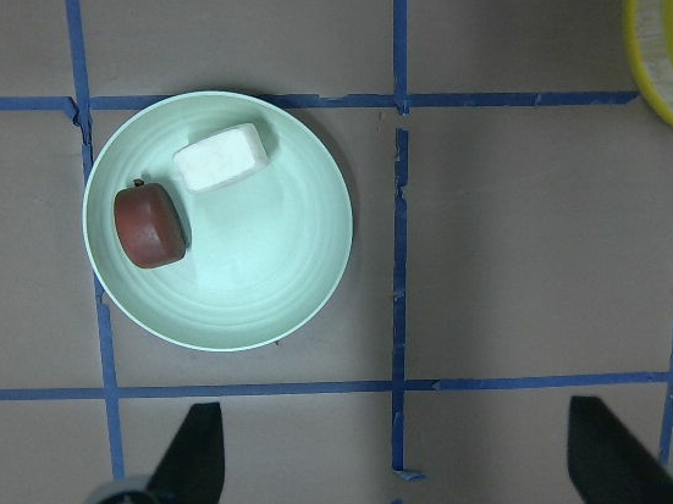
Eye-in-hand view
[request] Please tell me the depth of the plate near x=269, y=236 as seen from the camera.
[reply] 45.2 cm
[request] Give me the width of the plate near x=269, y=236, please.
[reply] 20.0 cm
